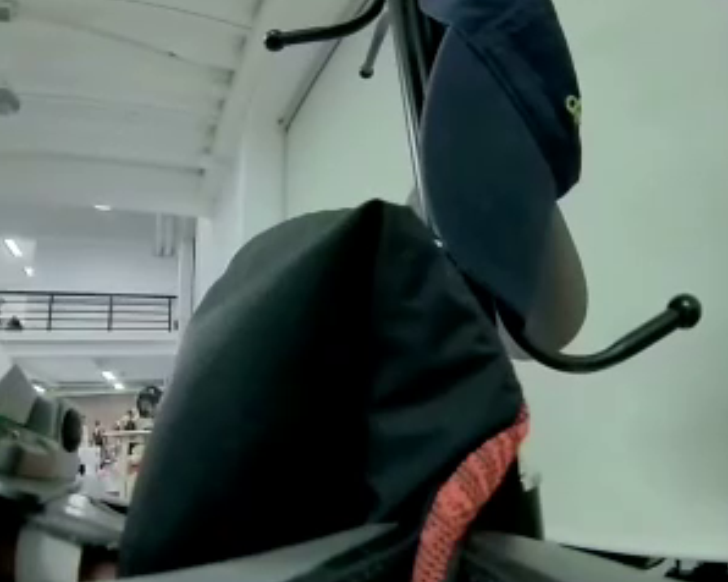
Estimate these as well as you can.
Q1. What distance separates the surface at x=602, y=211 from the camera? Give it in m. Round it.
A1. 0.48 meters

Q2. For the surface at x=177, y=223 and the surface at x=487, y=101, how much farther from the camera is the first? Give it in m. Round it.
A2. 6.97 meters

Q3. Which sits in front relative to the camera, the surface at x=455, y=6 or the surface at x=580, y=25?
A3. the surface at x=455, y=6

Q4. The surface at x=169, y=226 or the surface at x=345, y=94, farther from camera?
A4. the surface at x=169, y=226

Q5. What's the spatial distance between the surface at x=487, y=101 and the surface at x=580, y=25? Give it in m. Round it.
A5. 0.63 meters

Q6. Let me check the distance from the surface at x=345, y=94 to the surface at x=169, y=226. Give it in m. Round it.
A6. 6.90 meters

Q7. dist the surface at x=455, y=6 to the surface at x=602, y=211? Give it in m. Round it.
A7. 0.44 meters

